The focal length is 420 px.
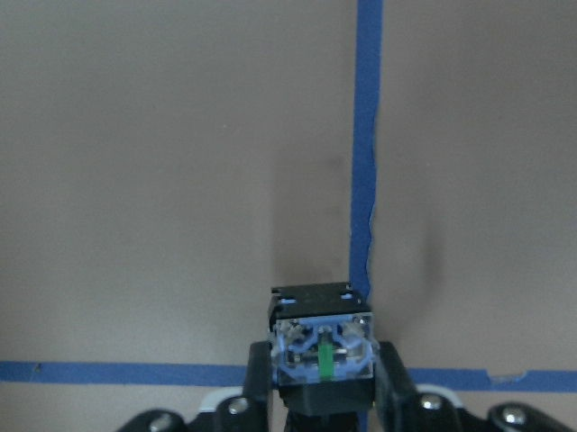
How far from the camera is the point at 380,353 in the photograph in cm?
14.6

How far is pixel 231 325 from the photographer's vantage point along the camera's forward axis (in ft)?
0.58

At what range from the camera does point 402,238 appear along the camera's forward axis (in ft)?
0.56

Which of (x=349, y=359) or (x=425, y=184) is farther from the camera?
(x=425, y=184)

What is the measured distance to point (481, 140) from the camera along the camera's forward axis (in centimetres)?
16.4

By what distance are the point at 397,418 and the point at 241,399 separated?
0.04m

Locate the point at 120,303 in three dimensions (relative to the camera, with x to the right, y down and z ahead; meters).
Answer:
(-0.071, 0.036, 0.177)

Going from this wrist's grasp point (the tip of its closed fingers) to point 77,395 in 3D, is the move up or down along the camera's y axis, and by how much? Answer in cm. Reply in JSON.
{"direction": "down", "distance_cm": 2.0}

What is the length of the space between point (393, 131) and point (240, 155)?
0.201 ft

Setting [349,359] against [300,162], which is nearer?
[349,359]

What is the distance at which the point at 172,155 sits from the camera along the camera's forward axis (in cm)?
16.9

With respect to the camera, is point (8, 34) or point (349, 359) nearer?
point (349, 359)

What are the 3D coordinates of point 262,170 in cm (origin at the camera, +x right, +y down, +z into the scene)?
(-1.1, -1.9, 16.8)

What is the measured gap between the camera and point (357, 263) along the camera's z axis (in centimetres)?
17.1

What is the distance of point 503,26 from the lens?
0.521ft

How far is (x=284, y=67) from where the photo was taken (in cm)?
16.3

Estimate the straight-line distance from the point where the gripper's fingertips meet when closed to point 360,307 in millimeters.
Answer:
33

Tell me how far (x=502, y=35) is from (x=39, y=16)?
0.593ft

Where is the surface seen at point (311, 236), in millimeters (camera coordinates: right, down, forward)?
(9, 8, 170)

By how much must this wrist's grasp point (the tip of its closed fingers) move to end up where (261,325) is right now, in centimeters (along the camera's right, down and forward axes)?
(-2.4, -1.3, 1.5)

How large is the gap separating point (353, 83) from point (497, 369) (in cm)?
13.1

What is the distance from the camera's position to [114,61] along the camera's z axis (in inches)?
6.52

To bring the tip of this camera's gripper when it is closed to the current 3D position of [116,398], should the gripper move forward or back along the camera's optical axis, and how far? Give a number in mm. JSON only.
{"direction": "forward", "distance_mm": 21}

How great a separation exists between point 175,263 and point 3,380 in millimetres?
95
